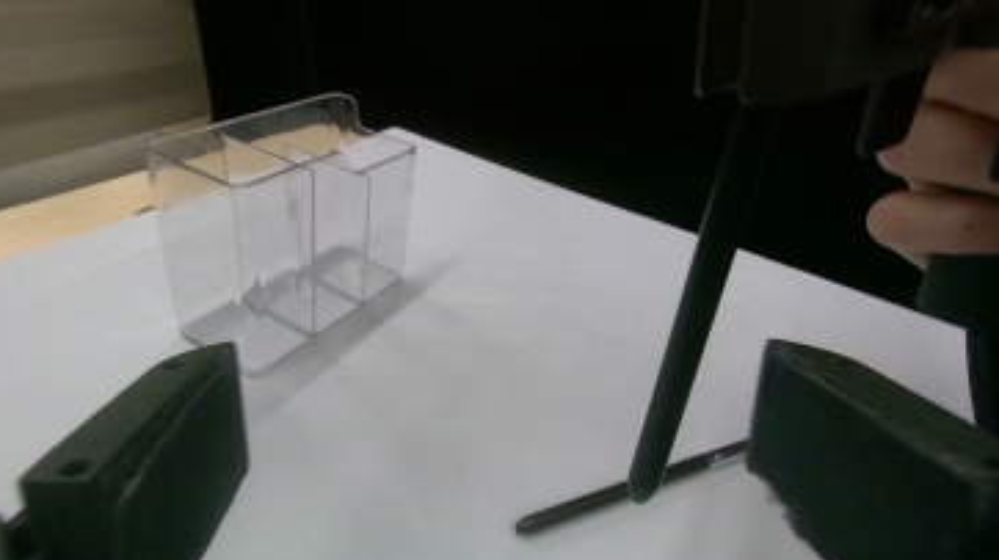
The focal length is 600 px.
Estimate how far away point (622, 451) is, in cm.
27.3
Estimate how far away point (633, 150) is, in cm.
76.1
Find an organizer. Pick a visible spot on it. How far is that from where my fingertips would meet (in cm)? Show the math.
Where the fingertips would meet: pixel (494, 366), depth: about 11.2 cm
Organizer: pixel (277, 183), depth: about 23.8 cm
Forward = object depth - fingertip depth = 23.8 - 11.2 = 12.6 cm
Right of the fingertips: about -7.5 cm
Down from the fingertips: about -6.5 cm
Total distance = sqrt(forward^2 + right^2 + down^2) = sqrt(12.6^2 + (-7.5)^2 + (-6.5)^2) = 16.0 cm
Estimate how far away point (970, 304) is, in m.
0.156
